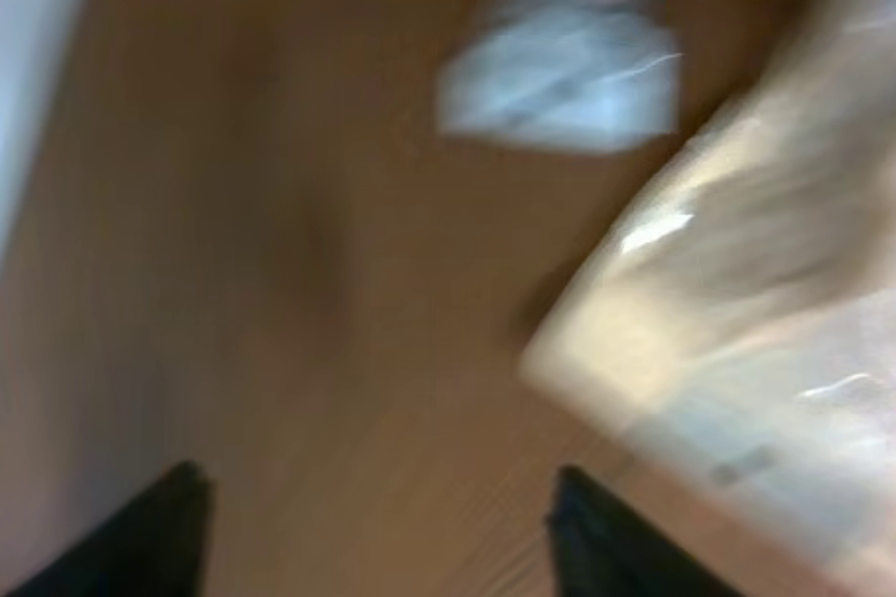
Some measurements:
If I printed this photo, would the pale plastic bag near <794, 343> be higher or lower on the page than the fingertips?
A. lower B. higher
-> B. higher
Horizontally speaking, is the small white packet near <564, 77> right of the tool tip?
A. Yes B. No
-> A. Yes
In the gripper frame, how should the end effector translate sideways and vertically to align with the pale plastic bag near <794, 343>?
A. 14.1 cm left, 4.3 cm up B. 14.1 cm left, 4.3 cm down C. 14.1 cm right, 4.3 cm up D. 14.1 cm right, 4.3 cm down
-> D. 14.1 cm right, 4.3 cm down
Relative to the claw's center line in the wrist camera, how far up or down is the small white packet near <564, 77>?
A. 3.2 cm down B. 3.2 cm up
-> B. 3.2 cm up
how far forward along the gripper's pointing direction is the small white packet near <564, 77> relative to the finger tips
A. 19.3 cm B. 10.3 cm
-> A. 19.3 cm
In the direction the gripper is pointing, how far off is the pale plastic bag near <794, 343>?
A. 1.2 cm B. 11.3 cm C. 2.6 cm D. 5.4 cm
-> B. 11.3 cm
